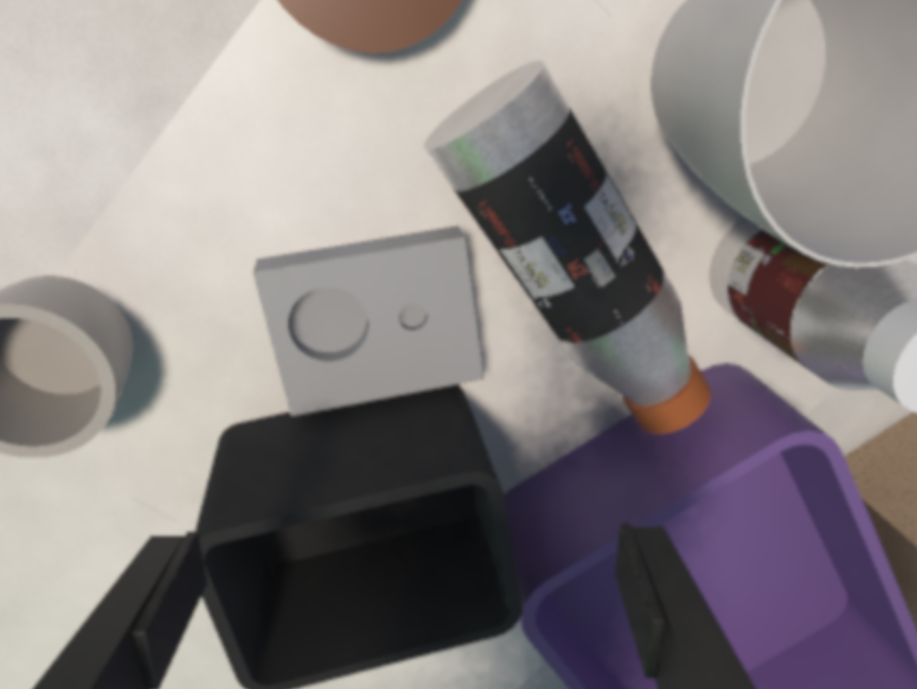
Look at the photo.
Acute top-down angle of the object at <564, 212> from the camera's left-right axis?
55 degrees
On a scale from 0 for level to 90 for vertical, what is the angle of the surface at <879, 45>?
79 degrees
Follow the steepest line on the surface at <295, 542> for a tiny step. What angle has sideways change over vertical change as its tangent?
90 degrees
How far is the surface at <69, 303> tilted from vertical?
3 degrees
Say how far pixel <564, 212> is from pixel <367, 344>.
0.08 m
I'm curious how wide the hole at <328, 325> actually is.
0.03 m
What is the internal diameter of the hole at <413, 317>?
0.01 m
